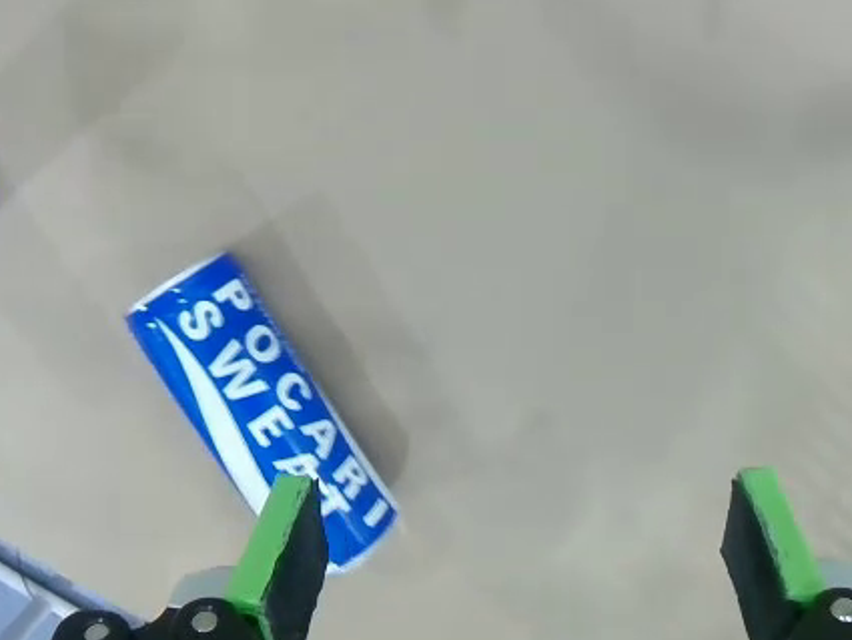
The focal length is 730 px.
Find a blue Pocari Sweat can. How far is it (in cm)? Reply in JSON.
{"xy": [203, 328], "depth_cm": 25.5}
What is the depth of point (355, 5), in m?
0.256
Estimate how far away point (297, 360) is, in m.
0.284
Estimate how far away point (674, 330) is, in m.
0.278
